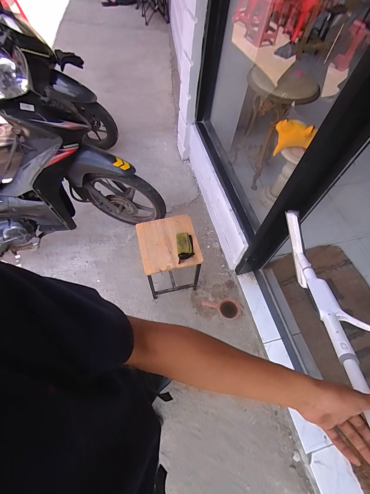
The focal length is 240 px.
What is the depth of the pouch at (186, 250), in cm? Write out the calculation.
Edges: (183, 232), (186, 259)
Actual span ~ 13.2 cm
Span in pixels = sqrt((186 - 183)**2 + (259 - 232)**2) = 27 px
Distance from the camera = focal length * actual span / span in pixels = 240 * 13.2 / 27 = 117.3 cm
